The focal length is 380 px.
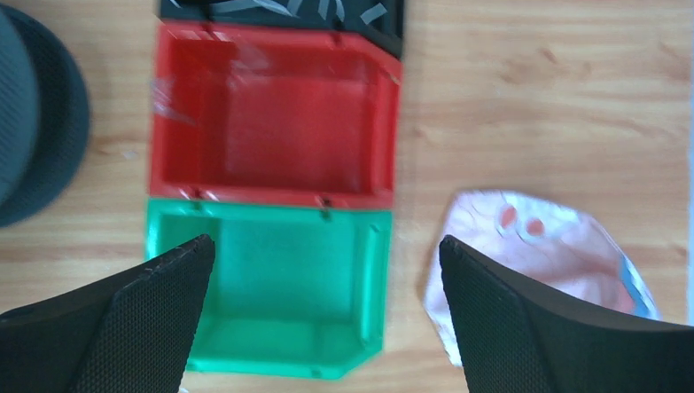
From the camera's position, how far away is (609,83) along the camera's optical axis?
1.178ft

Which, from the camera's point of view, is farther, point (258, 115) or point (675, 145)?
point (675, 145)

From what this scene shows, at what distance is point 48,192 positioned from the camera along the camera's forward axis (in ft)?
1.016

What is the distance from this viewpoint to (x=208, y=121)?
322mm

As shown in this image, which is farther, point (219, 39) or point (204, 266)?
point (219, 39)

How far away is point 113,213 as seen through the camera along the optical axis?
33.3 cm

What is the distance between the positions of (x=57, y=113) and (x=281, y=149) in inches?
6.91

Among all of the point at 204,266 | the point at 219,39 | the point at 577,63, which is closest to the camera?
the point at 204,266

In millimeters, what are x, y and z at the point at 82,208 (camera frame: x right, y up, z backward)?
(-235, -11, -331)

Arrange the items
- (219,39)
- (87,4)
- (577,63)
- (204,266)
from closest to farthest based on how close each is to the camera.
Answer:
(204,266) → (219,39) → (87,4) → (577,63)

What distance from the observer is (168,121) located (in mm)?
259

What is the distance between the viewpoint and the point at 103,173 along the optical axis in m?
0.331

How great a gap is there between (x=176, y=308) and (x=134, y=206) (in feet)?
0.854

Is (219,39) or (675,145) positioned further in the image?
(675,145)

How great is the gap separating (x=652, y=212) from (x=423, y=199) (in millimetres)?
224

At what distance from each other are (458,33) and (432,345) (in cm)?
28.9

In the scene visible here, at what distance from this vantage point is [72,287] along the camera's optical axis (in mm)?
334

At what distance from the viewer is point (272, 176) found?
33.9cm

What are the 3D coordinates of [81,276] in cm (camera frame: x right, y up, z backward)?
(-23.7, -7.1, -33.4)

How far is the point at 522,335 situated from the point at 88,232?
36.7 centimetres

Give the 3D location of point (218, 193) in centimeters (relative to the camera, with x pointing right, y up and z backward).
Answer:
(-8.9, 0.2, -26.0)

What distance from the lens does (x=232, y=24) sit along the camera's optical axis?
25.7 cm
